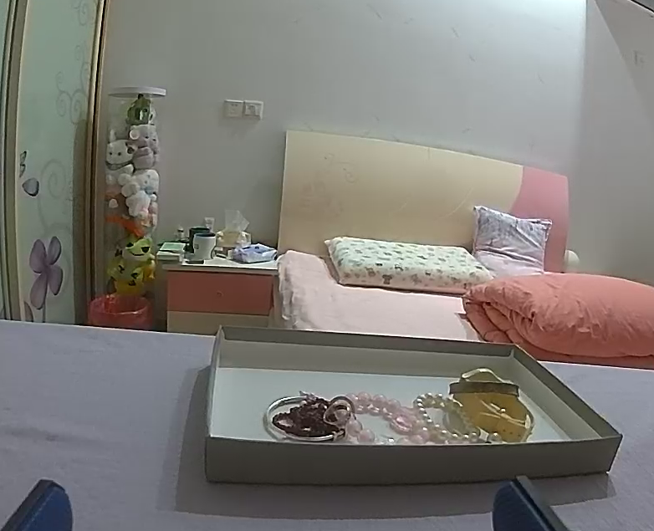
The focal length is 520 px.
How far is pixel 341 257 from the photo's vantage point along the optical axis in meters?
2.055

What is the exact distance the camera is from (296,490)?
30.6cm

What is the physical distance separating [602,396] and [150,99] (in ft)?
6.711

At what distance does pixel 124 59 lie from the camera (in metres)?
2.111

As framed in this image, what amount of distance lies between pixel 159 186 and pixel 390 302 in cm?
111.9

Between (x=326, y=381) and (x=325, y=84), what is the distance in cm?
204.2

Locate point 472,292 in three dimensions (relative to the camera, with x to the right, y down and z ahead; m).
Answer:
(0.509, 0.084, 1.754)

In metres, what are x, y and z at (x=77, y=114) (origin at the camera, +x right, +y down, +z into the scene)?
(-1.026, -0.674, 1.925)

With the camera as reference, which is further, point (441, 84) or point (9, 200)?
point (441, 84)

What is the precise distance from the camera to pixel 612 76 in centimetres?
246.1

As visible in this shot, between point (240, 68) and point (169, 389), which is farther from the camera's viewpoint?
point (240, 68)

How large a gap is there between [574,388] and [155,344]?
0.470 meters

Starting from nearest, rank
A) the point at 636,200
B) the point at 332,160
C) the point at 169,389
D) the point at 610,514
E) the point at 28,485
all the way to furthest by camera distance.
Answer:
1. the point at 28,485
2. the point at 610,514
3. the point at 169,389
4. the point at 332,160
5. the point at 636,200

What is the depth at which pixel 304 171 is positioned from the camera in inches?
90.18

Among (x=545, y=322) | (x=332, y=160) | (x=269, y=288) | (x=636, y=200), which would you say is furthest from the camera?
(x=636, y=200)

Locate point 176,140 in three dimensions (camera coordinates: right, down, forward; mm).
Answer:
(-672, -587, 2231)

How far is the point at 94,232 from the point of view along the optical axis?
2181 mm

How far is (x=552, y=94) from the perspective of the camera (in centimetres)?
243.7

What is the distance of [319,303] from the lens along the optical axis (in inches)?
67.25

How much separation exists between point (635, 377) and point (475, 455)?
0.403m

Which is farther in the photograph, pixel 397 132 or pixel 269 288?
pixel 397 132

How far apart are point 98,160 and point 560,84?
7.651ft

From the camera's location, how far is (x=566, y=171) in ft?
8.279
